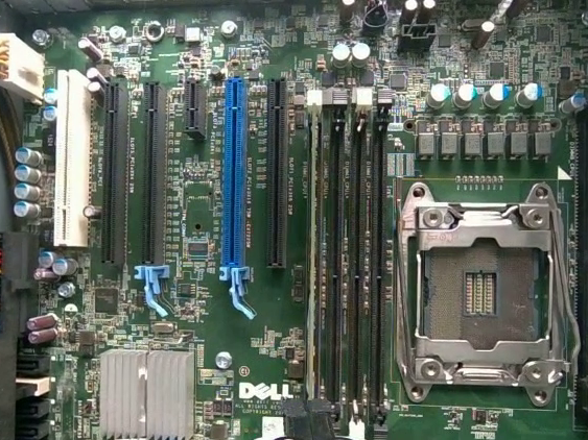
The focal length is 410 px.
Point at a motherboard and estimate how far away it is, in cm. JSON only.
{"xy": [313, 200], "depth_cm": 18.1}
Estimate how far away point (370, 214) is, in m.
0.20
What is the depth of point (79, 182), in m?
0.20
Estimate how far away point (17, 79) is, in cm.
19.7
